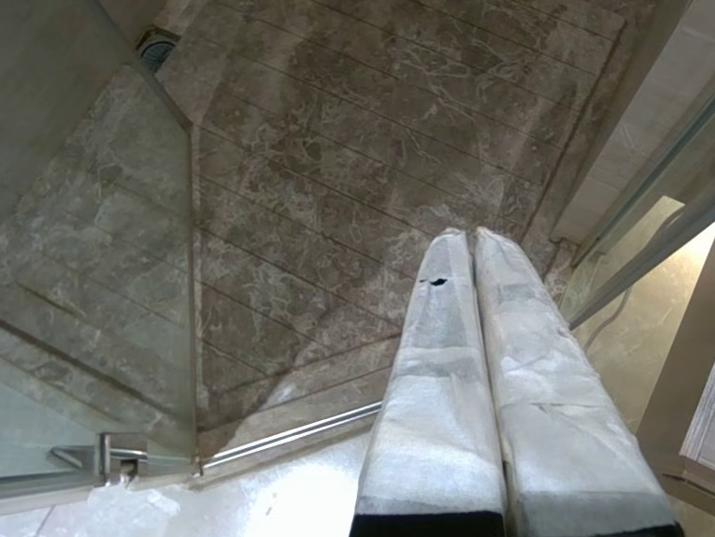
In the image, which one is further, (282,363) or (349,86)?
(349,86)

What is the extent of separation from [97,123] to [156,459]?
407 millimetres

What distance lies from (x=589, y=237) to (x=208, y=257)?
60.4 centimetres

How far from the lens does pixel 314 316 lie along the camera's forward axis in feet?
3.212

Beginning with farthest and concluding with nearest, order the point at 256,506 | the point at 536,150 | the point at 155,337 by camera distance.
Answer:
the point at 536,150, the point at 256,506, the point at 155,337

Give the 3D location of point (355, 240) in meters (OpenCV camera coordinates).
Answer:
(-0.001, -0.044, 1.007)

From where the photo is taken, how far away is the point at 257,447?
0.907 meters

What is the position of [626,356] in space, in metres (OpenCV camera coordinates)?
(0.432, 0.142, 0.936)

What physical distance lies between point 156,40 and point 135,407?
0.720 m

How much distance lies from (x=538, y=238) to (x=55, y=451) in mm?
733

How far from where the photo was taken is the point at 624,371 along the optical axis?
36.51 inches

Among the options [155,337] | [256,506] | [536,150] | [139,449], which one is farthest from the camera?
[536,150]

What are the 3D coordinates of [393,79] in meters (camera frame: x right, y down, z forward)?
(0.065, -0.334, 1.087)

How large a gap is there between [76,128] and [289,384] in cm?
46.4

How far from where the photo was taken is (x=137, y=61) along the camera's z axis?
2.776 feet

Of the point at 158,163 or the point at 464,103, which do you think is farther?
the point at 464,103

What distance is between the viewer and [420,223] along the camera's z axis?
100.6 centimetres

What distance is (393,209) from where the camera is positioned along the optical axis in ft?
3.339

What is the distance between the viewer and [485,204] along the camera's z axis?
1.006 metres

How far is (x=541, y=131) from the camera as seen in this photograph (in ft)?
3.393

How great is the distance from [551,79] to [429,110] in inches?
8.94

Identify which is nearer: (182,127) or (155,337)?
(155,337)

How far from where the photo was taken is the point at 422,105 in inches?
42.07
